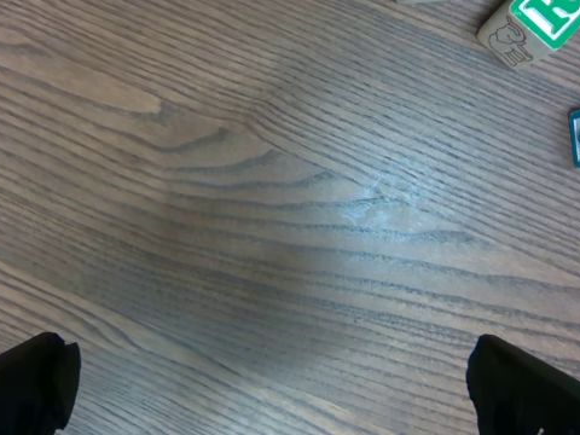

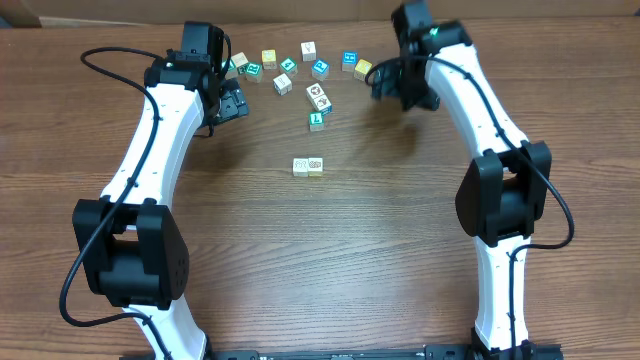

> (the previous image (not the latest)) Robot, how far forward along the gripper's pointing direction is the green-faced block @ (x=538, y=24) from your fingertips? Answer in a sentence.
Projected onto the approach axis, the distance from the fingertips to the green-faced block @ (x=538, y=24) comes to 12.7 cm.
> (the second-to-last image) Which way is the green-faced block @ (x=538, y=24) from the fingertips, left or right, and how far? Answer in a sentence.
To line the gripper up with the green-faced block @ (x=538, y=24), it needs to move 12.8 cm right.
